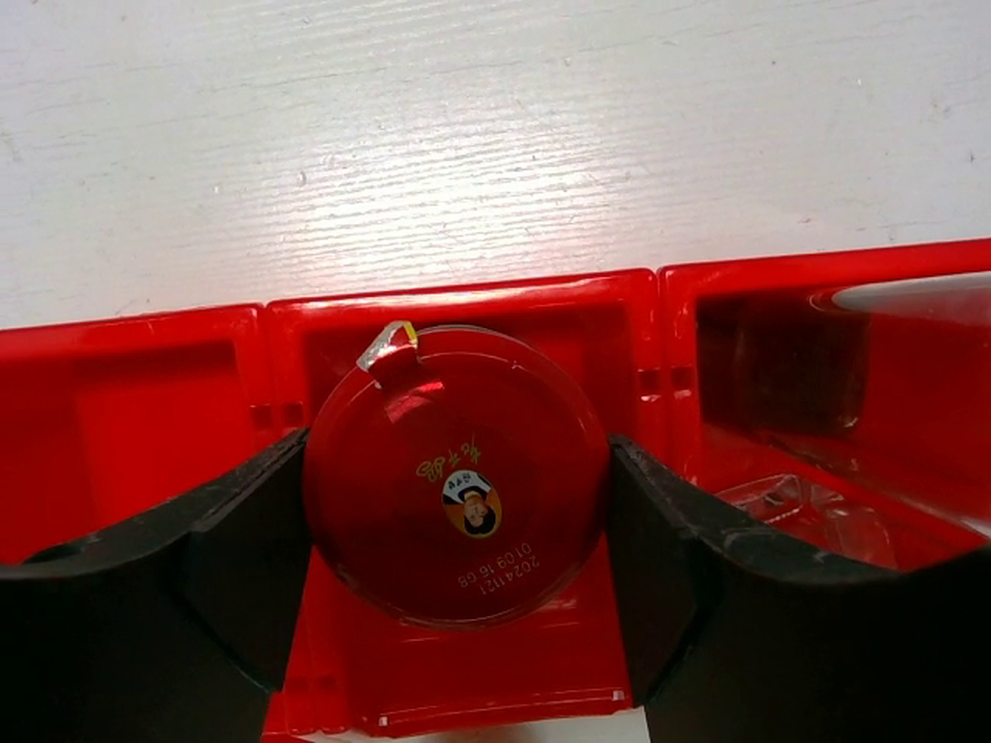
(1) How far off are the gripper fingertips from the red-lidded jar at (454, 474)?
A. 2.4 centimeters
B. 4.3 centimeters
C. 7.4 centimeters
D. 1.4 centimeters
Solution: A
